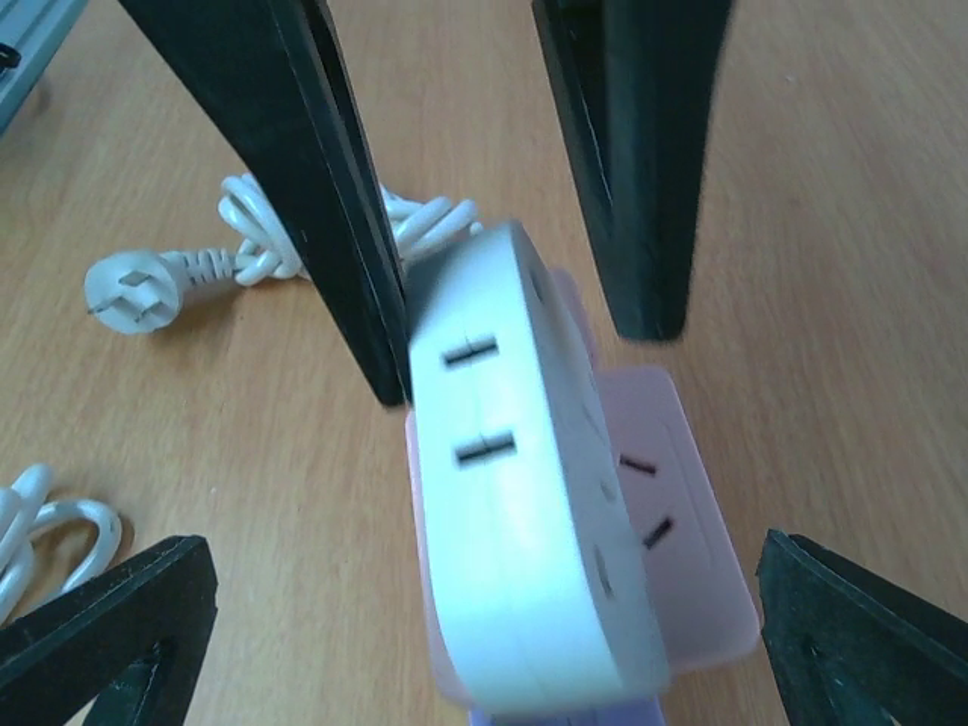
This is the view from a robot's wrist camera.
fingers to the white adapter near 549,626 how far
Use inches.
It's 1.6 in.
